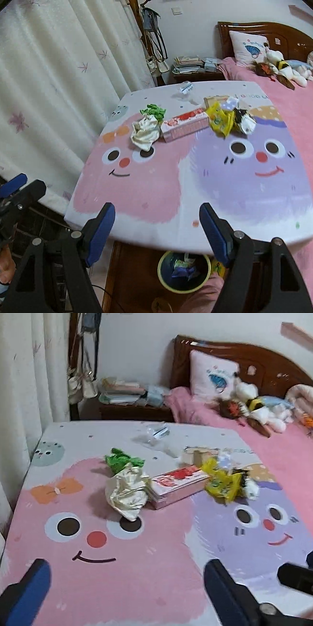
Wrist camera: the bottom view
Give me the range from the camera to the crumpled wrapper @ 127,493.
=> approx. 39.4 centimetres
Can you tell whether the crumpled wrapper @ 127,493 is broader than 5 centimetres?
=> yes
